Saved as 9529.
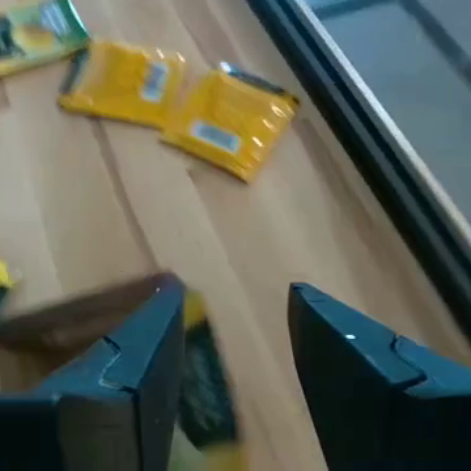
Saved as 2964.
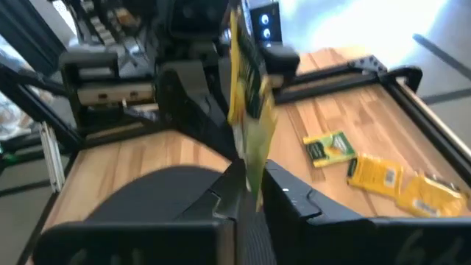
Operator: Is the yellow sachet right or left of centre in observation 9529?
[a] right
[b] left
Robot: b
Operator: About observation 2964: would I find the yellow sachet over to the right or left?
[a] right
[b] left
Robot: a
